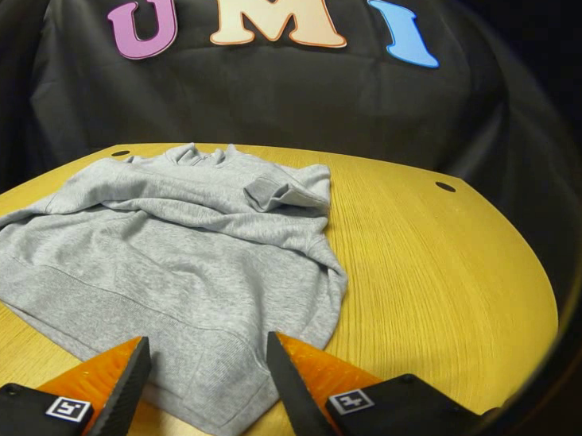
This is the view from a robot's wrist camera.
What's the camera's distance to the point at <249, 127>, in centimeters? 69.9 centimeters
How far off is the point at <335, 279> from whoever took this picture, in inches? 8.5 inches
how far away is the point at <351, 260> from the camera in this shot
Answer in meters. 0.258 meters
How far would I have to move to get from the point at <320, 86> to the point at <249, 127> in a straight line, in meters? 0.256 meters
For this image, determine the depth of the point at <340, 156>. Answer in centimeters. 67.9 centimeters
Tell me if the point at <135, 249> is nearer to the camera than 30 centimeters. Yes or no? yes
